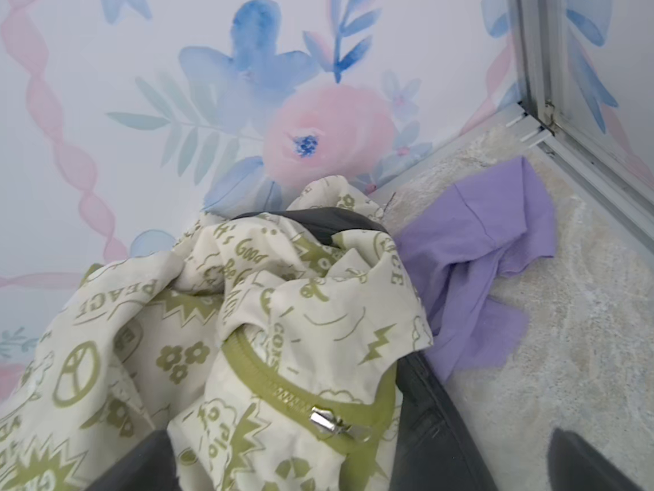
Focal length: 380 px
Input: Which direction and how far sideways to align the fingertips with the lavender cloth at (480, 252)? No need to be exact.
Output: 10 cm right
Input: Which direction and how far sideways to align the fingertips with the corner post? No need to be exact.
Output: 16 cm right
Input: would 16 cm of forward travel leave the gripper short of the corner post
Output: yes
Input: need the TCP aimed at the corner post, camera frame up or down?
Output: up
